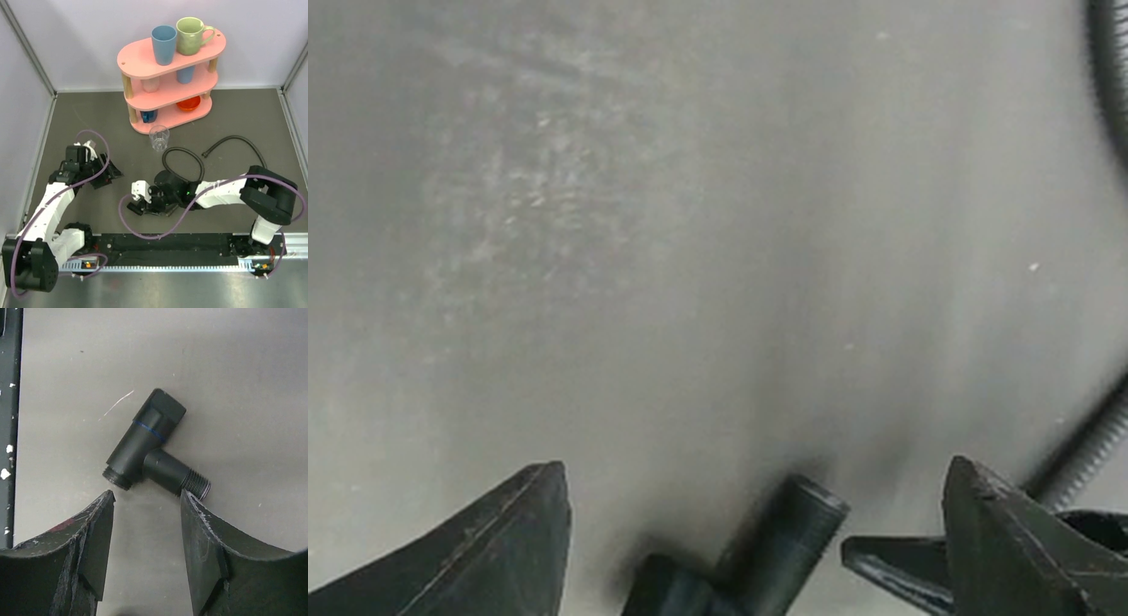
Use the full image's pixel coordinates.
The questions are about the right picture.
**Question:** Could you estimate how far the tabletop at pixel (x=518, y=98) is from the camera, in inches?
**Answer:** It's 8.0 inches away.

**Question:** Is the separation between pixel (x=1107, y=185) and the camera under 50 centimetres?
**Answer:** Yes

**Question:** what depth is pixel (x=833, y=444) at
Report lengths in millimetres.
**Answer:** 290 millimetres or so.

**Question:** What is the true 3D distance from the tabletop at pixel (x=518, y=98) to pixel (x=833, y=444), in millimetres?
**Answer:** Approximately 145 millimetres.

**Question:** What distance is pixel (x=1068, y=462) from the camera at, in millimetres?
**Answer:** About 362 millimetres.

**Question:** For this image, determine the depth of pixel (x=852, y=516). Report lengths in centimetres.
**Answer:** I'd estimate 30.6 centimetres.

